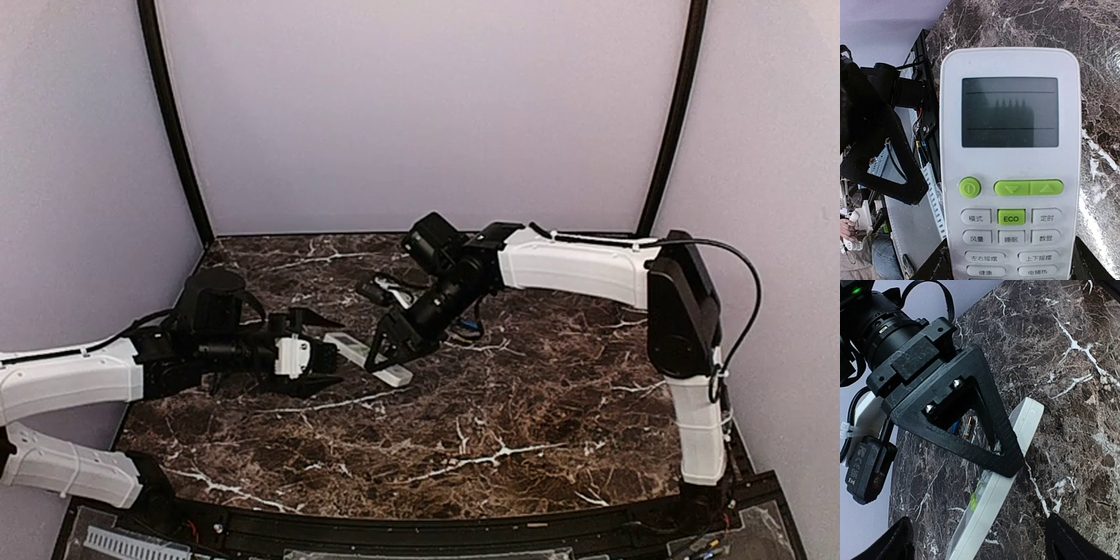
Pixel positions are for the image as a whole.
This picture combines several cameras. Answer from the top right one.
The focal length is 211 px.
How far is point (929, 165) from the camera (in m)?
0.402
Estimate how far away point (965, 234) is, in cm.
7.8
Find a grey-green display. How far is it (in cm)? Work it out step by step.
Position in the image: (1010, 112)
Endpoints: (962, 112), (1058, 112)
Span in the image = 1058 - 962 = 96 px
True span ≈ 3.5 cm
Distance from the camera = focal length × true span / span in the image = 211 × 3.5 / 96 = 7.7 cm
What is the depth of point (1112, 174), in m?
0.176
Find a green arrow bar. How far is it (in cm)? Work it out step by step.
Position in the image: (1028, 188)
Endpoints: (994, 188), (1063, 187)
Span in the image = √((1063 - 994)² + (188 - 187)²) = 69 px
True span ≈ 2.6 cm
Distance from the camera = focal length × true span / span in the image = 211 × 2.6 / 69 = 8.0 cm
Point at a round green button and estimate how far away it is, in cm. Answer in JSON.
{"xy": [970, 188], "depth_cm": 7.6}
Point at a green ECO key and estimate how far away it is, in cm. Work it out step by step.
Position in the image: (1011, 217)
Endpoints: (997, 217), (1025, 217)
Span in the image = 1025 - 997 = 28 px
True span ≈ 1.1 cm
Distance from the camera = focal length × true span / span in the image = 211 × 1.1 / 28 = 8.3 cm
